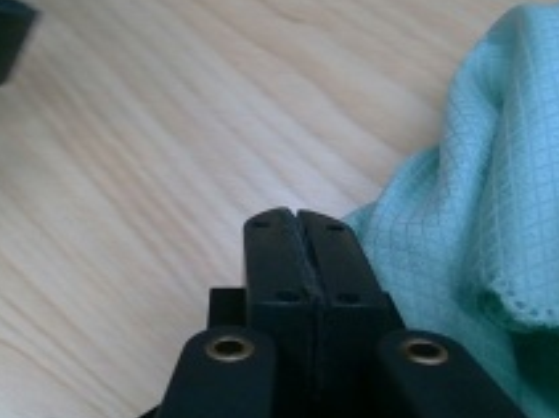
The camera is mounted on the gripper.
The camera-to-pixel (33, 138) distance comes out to 6.3in.
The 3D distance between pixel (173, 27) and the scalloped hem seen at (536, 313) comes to 5.5in.
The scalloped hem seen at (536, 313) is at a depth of 3.6in.
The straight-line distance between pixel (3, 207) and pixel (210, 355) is 4.0in.
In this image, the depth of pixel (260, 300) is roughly 3.0in.
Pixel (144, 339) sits 5.0in from the camera.
